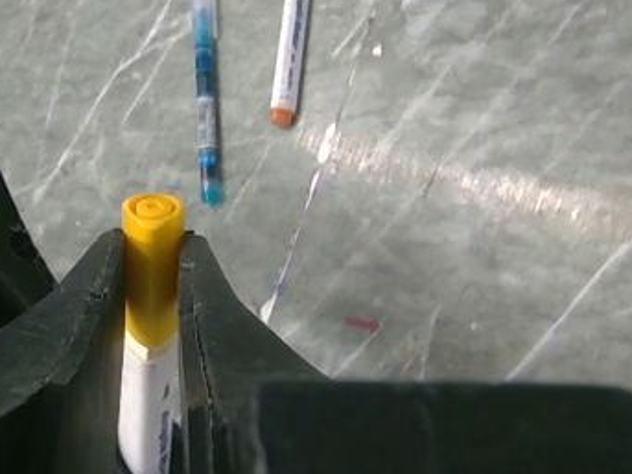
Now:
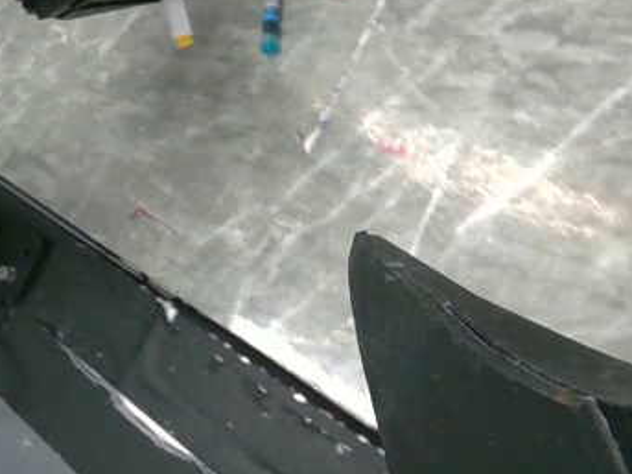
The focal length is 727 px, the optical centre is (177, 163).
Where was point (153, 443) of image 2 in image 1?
out of view
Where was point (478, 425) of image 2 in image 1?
on the gripper
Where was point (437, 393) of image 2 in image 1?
on the gripper
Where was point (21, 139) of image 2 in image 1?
out of view
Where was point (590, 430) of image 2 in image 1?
on the gripper
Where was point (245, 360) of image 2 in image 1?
out of view
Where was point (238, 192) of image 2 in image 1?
hidden
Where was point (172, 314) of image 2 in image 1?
out of view
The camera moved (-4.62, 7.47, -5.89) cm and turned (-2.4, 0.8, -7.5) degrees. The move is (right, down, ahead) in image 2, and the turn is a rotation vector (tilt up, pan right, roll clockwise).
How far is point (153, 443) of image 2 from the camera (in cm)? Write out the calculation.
Same point in image 1: out of view, so can't triangulate
Depth by eye ≈ 41.4 cm
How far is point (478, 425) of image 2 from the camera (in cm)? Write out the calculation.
Same point in image 1: it moves with the camera, so can't triangulate
Depth by eye ≈ 8.8 cm
